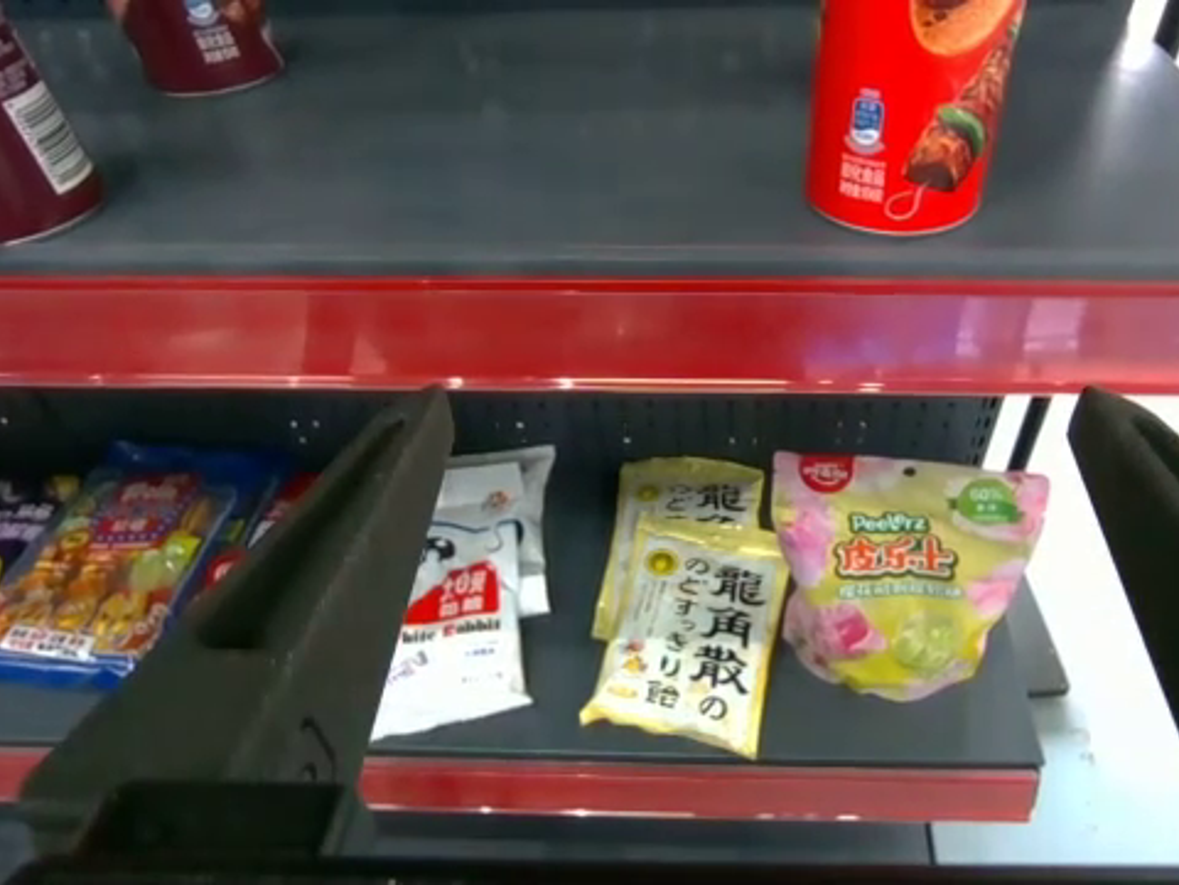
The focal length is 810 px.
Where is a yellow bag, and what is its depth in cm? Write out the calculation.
Position in the image: (684, 674)
Edge pixels: (624, 617), (771, 646)
Span in the image = √((771 - 624)² + (646 - 617)²) = 150 px
Real span ≈ 11.7 cm
Depth = focal length × real span / span in the image = 810 × 11.7 / 150 = 63.2 cm
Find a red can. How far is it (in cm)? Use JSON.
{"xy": [214, 60], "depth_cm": 39.5}
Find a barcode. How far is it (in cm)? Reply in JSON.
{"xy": [45, 131], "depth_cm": 28.9}
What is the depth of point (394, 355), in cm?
27.9
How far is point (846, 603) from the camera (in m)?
0.571
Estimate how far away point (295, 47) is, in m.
0.460
